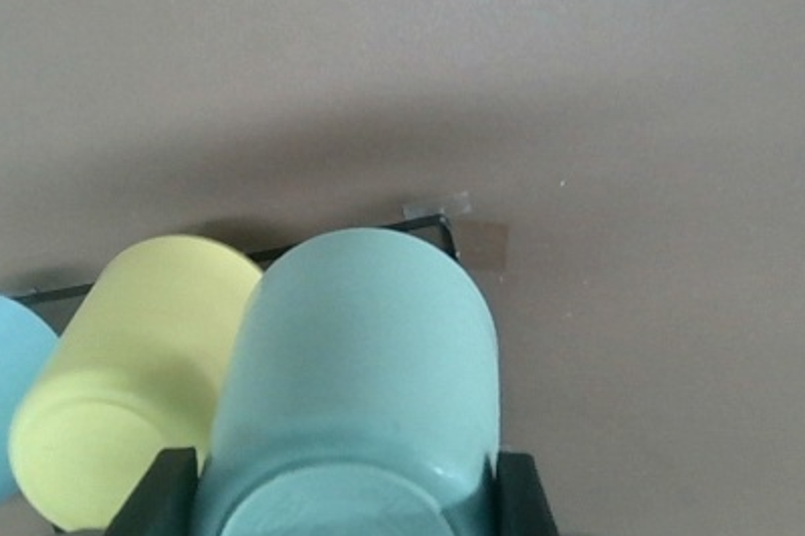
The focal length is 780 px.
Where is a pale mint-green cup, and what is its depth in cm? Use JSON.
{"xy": [358, 385], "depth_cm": 14.8}
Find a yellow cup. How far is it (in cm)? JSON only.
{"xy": [126, 373], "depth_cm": 21.9}
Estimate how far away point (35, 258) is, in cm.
37.1
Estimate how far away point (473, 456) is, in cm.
14.5
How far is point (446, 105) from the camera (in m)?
0.348
